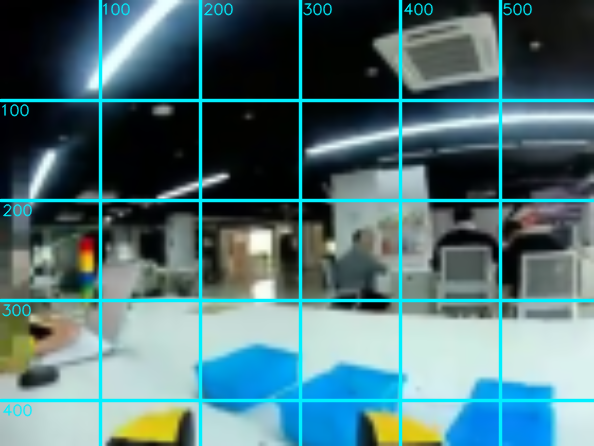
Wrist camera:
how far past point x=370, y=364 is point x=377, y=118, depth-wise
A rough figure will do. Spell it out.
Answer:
Three hundred two centimetres.
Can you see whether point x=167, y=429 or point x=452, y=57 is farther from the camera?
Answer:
Point x=452, y=57.
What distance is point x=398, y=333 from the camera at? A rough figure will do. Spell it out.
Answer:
Eighty centimetres.
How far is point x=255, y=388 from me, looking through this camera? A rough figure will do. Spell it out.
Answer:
Forty-three centimetres.
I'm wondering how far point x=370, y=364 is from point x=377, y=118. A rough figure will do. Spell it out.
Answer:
Three hundred fifty-three centimetres.
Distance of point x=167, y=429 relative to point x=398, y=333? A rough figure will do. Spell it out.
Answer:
Eighty-three centimetres.
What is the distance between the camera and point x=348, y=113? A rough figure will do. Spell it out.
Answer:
Three hundred fifty-three centimetres.
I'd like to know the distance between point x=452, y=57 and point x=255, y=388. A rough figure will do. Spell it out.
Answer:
Two hundred sixty-six centimetres.
